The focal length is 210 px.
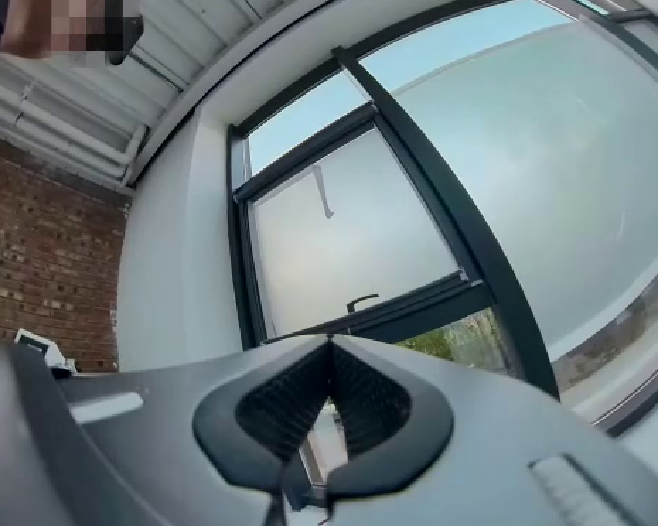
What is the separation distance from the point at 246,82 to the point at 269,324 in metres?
1.401

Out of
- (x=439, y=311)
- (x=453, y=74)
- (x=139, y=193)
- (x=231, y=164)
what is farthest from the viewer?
(x=139, y=193)

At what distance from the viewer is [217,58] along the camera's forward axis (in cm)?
90.8

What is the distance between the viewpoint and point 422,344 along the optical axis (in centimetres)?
62.2

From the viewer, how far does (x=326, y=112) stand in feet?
3.311

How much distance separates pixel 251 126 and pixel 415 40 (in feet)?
3.980

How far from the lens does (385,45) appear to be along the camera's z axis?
0.871 metres

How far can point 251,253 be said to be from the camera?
95.7cm

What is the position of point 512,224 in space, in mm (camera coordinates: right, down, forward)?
(578, -103, 538)

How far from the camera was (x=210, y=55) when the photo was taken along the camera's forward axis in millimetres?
930

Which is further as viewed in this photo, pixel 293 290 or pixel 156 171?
pixel 156 171

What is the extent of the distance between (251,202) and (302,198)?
0.317 m

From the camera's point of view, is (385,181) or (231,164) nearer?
(385,181)

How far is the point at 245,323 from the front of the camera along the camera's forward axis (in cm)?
84.4

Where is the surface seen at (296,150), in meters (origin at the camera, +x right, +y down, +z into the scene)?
(-0.154, -0.520, 0.897)

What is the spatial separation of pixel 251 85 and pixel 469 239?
1.466 meters

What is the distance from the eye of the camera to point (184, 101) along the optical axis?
1.028 metres

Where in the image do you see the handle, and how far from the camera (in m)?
(365, 297), 0.741 m
